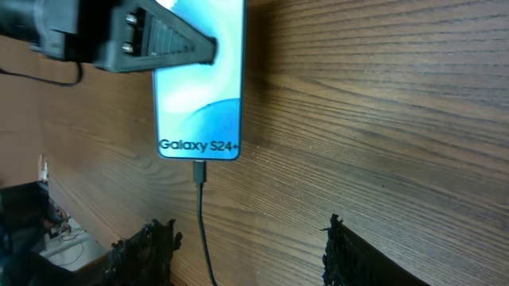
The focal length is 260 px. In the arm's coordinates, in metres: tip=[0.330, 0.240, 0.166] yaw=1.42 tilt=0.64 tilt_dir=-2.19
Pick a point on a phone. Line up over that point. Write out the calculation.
Phone: at (196, 88)
Spot straight below the gripper: (358, 155)
Gap right in the picture ≈ -0.109 m
Gap up in the picture ≈ 0.060 m
Picture right, in the arm's axes = (cos(yaw), sin(yaw)) = (cos(1.42), sin(1.42)) = (0.150, 0.989)
Picture up, in the arm's axes = (-sin(yaw), cos(yaw)) = (-0.989, 0.150)
Move = gap right · picture right + gap up · picture up = -0.109 · (0.150, 0.989) + 0.060 · (-0.989, 0.150) = (-0.076, -0.099) m
Target = tip + move = (0.330, 0.240) + (-0.076, -0.099) = (0.254, 0.141) m
Length of the move = √((-0.076)² + (-0.099)²) = 0.125 m
Lined up to begin with (within 0.02 m)? 0.125 ≥ 0.02, so no
